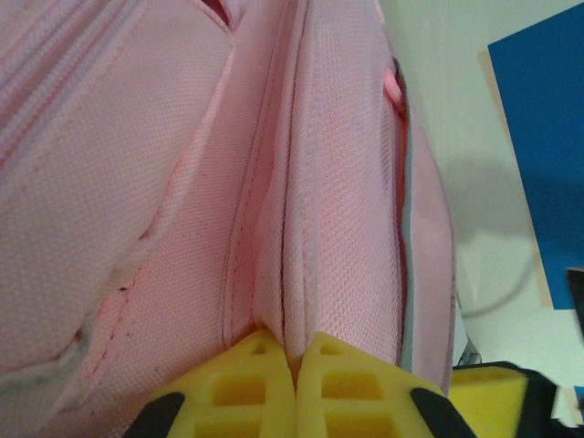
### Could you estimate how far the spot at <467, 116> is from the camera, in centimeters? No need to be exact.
about 57 cm

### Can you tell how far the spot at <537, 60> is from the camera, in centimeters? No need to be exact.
about 51 cm

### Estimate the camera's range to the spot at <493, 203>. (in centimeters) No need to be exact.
about 57 cm

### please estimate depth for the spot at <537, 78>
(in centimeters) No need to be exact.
about 51 cm

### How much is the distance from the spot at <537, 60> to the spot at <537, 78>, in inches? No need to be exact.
about 1 in

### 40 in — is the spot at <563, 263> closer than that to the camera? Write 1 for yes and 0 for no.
1

